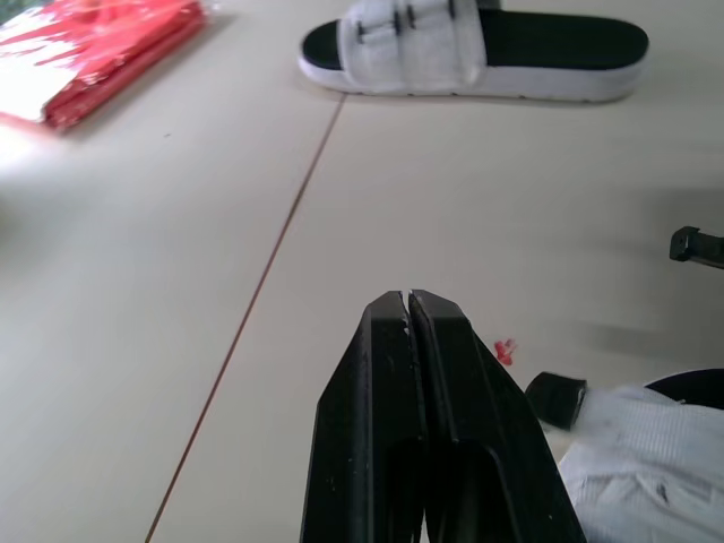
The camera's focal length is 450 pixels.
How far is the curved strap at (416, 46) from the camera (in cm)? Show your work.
True size: about 10.3 cm
Endpoints: (339, 46), (484, 46)
Apparent size = 484 - 339 = 145 px
Distance from the camera = focal length * true size / apparent size = 450 * 10.3 / 145 = 32.0 cm
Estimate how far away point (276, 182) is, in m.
0.295
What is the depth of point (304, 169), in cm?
30.1
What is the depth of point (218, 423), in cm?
20.5
